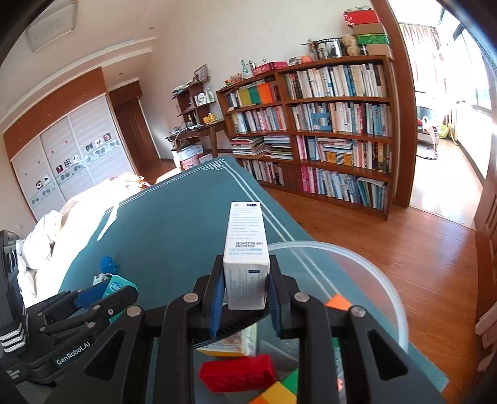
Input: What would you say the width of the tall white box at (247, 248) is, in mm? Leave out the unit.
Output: 25
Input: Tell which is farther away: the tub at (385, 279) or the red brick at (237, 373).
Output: tub
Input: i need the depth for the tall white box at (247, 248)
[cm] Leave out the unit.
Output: 11.1
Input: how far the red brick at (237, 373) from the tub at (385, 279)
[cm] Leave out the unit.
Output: 16.2
